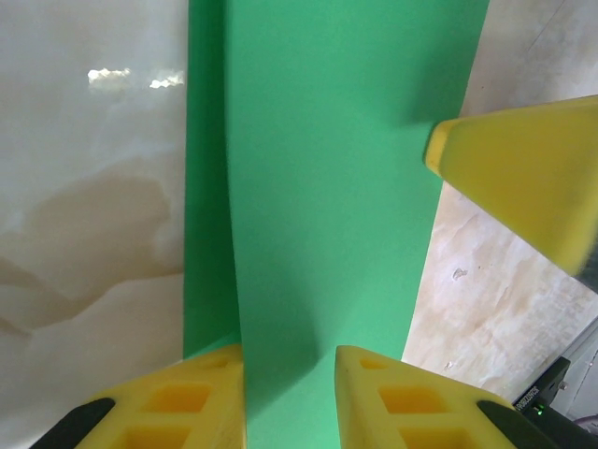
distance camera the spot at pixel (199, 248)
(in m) 0.086 metres.
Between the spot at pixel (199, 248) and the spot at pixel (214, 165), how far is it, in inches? 0.8 inches.
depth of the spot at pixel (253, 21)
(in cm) 7.0 centimetres.
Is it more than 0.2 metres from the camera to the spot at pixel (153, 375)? No.
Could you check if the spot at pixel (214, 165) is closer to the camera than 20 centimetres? Yes.
